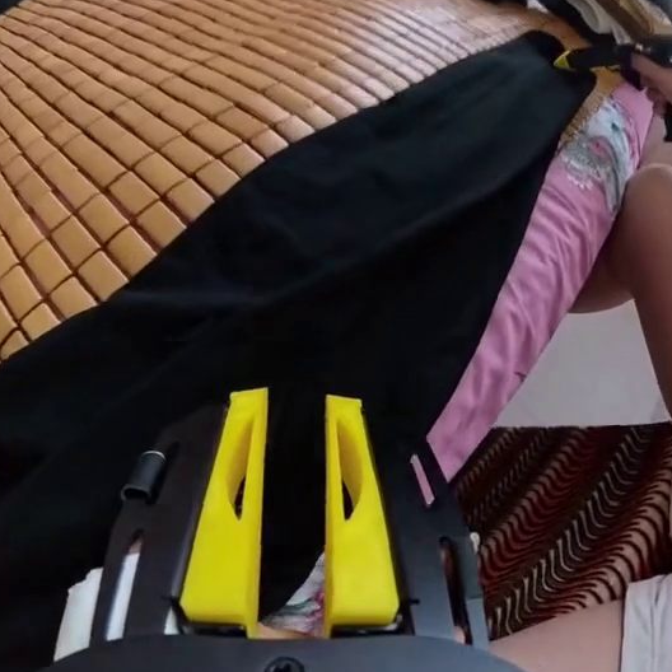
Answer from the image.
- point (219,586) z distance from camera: 5.5 centimeters
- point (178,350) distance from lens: 18.7 centimeters
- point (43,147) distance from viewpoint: 22.4 centimeters
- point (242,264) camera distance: 20.3 centimeters
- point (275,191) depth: 22.2 centimeters
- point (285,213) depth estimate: 21.7 centimeters
